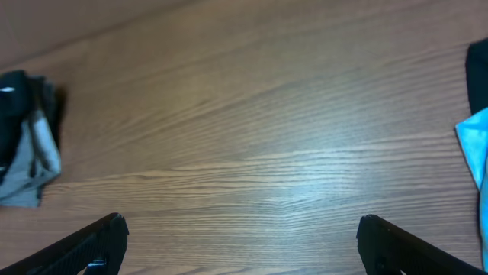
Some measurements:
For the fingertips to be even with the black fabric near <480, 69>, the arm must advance 0.261 m.
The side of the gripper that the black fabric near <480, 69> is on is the right.
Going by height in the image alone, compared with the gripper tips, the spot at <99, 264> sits lower.
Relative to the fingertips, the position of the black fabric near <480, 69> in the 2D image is higher.
